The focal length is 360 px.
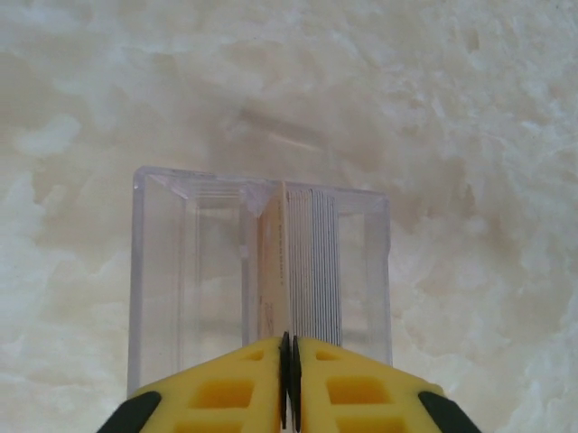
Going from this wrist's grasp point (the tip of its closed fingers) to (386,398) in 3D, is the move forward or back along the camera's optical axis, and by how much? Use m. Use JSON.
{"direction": "back", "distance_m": 0.029}

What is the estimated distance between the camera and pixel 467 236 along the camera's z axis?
223mm

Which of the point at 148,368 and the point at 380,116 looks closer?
the point at 148,368

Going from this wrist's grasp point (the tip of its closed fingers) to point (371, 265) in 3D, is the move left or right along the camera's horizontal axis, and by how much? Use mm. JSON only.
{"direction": "right", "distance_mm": 46}

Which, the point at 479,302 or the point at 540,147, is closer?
the point at 479,302

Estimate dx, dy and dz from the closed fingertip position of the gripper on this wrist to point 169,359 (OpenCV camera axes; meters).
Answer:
(-0.055, 0.028, 0.067)

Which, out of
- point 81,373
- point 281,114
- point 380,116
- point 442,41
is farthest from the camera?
point 442,41

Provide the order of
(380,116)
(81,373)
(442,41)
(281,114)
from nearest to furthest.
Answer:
(81,373)
(281,114)
(380,116)
(442,41)

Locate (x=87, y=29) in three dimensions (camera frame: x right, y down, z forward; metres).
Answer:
(-0.095, -0.090, 0.166)

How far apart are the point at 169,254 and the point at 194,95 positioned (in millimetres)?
81

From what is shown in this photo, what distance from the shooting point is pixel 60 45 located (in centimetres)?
16.1

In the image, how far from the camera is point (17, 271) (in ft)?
0.478

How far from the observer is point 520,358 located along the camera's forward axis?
0.225 m

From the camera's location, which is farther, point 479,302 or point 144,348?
point 479,302

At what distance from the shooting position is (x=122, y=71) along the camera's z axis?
0.553 feet

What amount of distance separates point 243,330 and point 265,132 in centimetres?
10.2

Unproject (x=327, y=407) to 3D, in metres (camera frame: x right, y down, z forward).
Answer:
(0.006, 0.032, 0.060)

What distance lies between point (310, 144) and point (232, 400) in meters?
0.149

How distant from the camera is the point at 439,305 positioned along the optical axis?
21.0 cm

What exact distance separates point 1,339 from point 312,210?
13.7cm

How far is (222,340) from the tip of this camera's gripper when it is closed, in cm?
8.5

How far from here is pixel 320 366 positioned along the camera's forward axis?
0.073 meters

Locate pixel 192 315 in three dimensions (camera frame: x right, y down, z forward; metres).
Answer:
(-0.045, 0.044, 0.166)

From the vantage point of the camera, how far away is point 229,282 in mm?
173

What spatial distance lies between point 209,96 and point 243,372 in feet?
0.483

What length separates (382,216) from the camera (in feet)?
0.674

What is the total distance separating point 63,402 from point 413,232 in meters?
0.192
